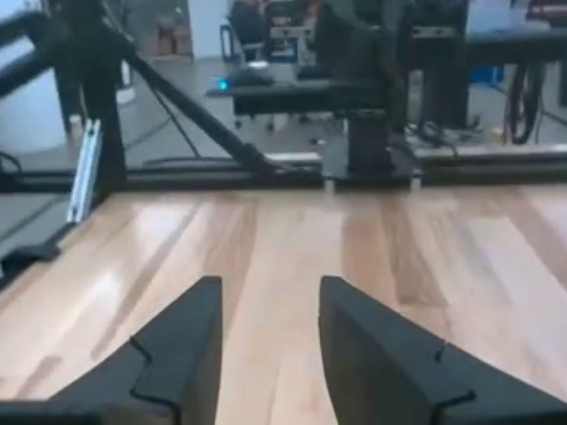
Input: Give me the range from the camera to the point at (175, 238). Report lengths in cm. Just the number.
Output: 58.0
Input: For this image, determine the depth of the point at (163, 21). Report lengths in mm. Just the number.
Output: 3557
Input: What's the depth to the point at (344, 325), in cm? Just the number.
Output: 8.9
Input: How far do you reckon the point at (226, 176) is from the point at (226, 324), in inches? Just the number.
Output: 13.1
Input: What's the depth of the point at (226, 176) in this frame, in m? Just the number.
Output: 0.720
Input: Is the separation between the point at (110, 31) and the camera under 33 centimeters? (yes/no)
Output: No
